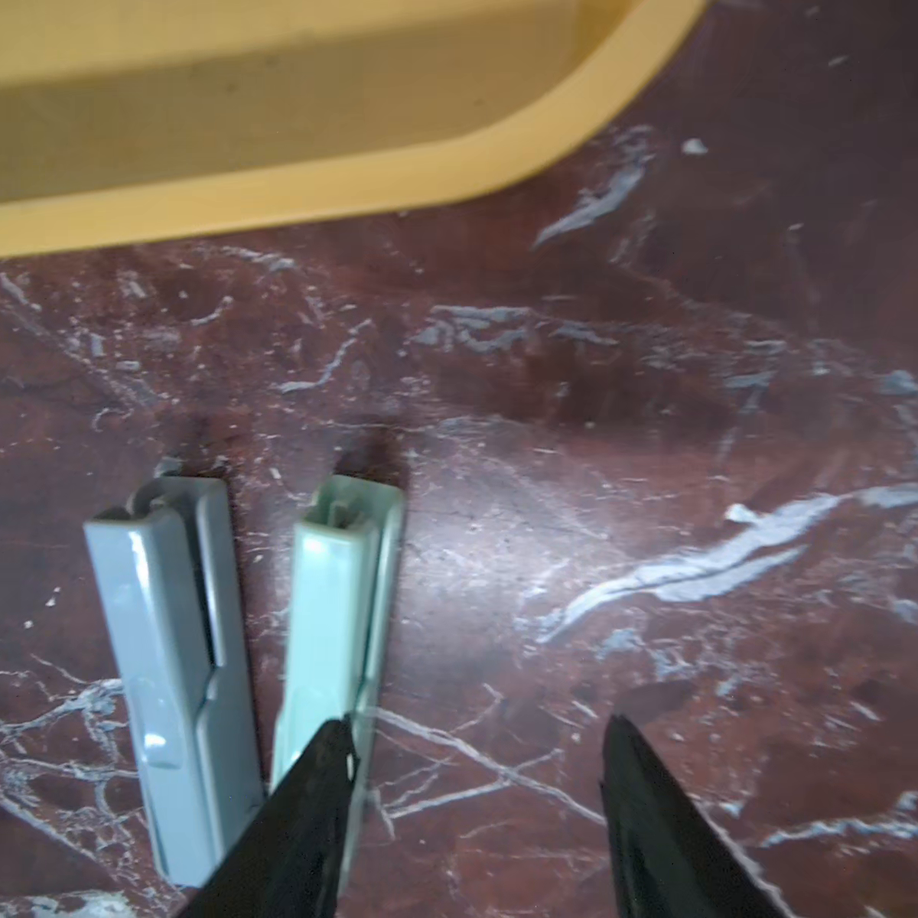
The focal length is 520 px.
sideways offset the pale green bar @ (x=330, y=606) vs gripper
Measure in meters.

Roughly 0.040 m to the left.

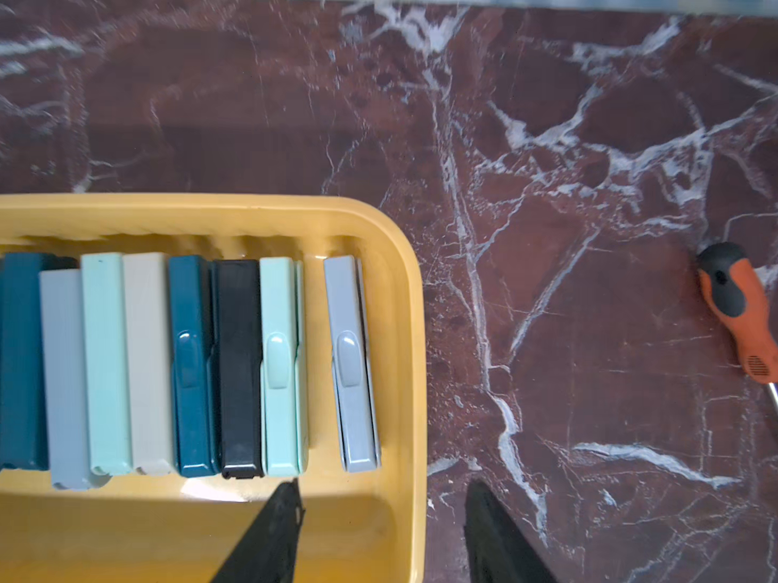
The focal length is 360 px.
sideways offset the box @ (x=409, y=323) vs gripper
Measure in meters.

Roughly 0.016 m to the right.

